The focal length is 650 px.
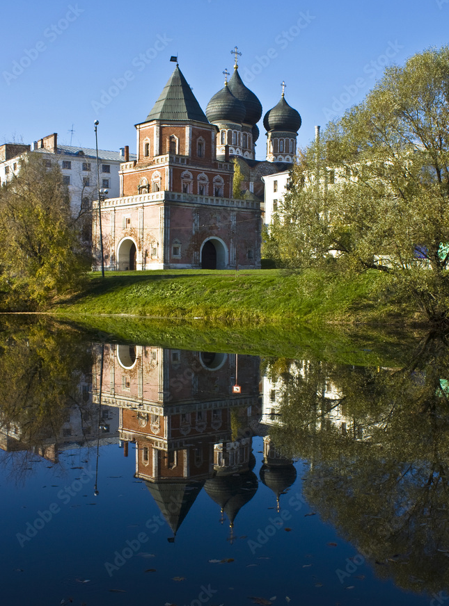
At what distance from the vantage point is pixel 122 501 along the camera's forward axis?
266 inches

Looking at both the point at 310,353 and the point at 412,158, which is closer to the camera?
the point at 310,353

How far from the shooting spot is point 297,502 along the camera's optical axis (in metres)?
6.68

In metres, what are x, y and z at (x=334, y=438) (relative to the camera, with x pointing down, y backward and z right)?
(1.85, -8.91, 1.50)

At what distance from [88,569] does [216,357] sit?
12576 mm

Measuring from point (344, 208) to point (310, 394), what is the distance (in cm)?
1155

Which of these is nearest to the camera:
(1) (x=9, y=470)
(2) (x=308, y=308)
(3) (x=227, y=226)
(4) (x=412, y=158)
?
(1) (x=9, y=470)

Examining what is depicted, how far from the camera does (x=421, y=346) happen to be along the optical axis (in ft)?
63.1

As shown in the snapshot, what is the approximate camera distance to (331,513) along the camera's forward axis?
633 cm

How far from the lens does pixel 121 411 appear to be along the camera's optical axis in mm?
10755

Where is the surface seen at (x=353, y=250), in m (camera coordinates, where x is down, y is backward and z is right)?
(-1.79, -22.28, 4.38)

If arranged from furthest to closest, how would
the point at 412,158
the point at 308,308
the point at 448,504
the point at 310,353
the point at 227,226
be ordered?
1. the point at 227,226
2. the point at 308,308
3. the point at 412,158
4. the point at 310,353
5. the point at 448,504

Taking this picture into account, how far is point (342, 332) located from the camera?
24825 mm

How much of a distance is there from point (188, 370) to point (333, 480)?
8.61 m

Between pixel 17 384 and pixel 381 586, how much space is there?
30.7 ft

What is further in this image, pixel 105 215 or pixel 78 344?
pixel 105 215

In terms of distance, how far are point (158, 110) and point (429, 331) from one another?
34220 mm

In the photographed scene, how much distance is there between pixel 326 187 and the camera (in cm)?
2445

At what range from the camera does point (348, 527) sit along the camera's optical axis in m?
5.94

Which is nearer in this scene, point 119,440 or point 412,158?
point 119,440

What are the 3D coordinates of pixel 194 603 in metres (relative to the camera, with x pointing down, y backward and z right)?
(2.15, -4.66, -0.21)

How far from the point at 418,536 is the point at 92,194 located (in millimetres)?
53951

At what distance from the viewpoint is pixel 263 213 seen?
75.7m
